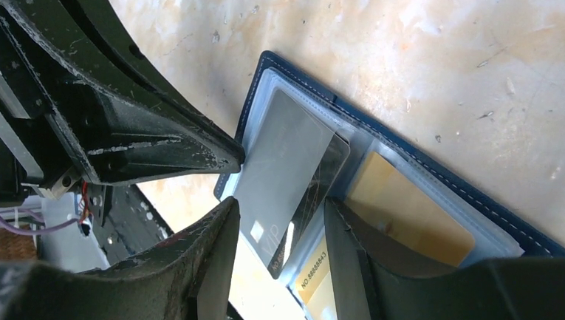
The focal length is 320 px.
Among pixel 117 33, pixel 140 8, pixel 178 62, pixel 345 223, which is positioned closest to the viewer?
pixel 345 223

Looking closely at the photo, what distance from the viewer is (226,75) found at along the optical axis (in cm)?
21.3

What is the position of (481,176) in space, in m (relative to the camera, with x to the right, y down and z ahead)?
(0.069, 0.006, 0.108)

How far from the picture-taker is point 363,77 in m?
0.140

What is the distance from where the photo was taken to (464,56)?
11.0 centimetres

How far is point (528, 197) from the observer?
99 mm

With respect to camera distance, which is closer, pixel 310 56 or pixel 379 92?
pixel 379 92

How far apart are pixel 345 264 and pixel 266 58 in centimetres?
12.5

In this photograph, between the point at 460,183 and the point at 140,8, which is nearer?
the point at 460,183

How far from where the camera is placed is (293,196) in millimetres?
160

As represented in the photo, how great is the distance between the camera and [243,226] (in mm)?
197

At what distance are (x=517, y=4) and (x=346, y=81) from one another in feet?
0.220

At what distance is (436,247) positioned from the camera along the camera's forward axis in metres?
0.115

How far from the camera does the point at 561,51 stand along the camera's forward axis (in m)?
0.091

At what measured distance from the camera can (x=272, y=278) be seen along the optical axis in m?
0.178

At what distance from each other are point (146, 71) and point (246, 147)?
6.7 centimetres

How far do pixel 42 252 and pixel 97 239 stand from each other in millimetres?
417

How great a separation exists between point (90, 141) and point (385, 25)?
154 millimetres

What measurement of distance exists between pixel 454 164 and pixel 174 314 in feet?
0.336

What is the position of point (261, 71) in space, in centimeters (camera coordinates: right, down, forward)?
(-1.2, -5.1, 18.3)

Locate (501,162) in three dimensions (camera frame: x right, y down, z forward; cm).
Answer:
(7.3, 0.1, 10.4)

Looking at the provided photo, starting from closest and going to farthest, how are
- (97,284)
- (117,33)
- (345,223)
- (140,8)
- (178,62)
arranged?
1. (97,284)
2. (345,223)
3. (117,33)
4. (178,62)
5. (140,8)

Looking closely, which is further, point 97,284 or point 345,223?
point 345,223
